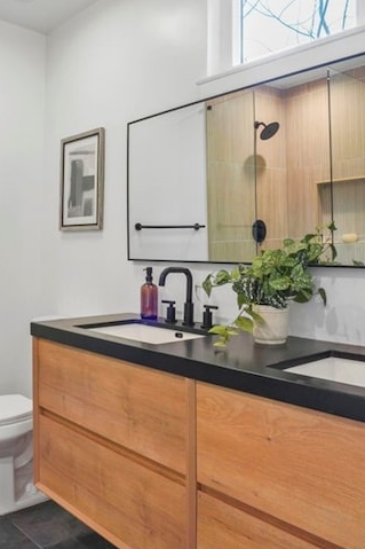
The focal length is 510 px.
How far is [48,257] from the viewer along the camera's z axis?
3062 mm

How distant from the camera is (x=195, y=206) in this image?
7.00ft

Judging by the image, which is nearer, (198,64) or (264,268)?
(264,268)

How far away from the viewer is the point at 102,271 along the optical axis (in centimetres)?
265

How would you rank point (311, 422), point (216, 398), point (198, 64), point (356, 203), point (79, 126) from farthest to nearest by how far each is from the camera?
point (79, 126) > point (198, 64) > point (356, 203) > point (216, 398) > point (311, 422)

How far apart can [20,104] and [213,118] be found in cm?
151

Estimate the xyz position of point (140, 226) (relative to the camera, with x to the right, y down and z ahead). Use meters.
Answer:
(-0.20, -0.23, 2.39)

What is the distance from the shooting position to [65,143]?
2897 millimetres

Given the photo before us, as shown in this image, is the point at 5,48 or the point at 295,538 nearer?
the point at 295,538

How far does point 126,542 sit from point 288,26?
1.88 m

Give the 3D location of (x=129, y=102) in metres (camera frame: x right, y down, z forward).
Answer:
(-0.26, -0.84, 2.44)

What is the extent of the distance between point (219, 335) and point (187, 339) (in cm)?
21

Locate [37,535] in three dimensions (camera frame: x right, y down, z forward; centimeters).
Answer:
(-61, 108, 217)

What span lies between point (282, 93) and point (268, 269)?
2.12 ft

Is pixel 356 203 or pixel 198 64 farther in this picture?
pixel 198 64

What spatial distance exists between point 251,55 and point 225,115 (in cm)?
28

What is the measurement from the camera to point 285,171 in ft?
5.79

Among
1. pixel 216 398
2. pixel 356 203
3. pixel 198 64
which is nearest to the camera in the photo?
pixel 216 398

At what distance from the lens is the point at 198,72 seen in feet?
6.84

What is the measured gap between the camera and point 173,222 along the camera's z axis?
87.7 inches

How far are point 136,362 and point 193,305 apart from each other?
0.57m

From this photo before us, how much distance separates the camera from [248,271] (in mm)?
1670

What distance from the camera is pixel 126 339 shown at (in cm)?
173
